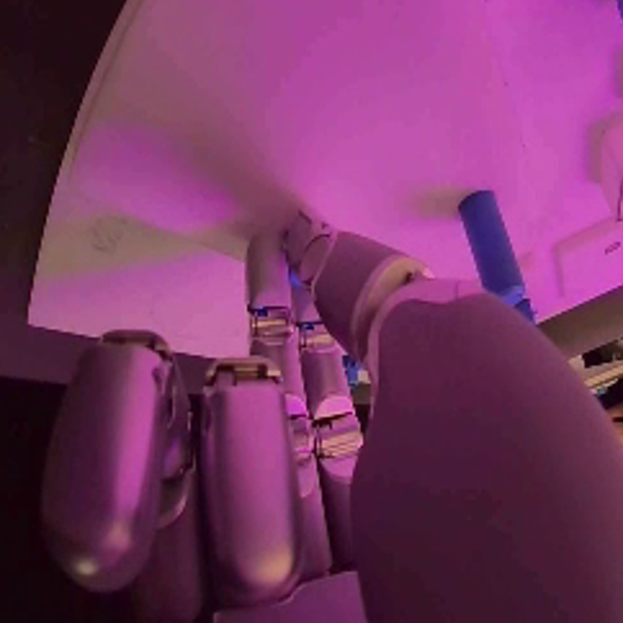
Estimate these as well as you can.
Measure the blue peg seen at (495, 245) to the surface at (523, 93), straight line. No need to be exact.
5 centimetres
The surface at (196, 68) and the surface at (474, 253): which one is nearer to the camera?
the surface at (196, 68)
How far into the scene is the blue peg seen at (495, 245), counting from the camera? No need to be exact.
12 centimetres
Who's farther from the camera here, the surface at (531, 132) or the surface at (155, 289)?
the surface at (155, 289)
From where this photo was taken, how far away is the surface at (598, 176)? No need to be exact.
13 centimetres
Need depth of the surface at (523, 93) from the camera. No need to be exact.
10 centimetres
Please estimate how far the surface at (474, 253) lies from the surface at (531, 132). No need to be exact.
5 centimetres
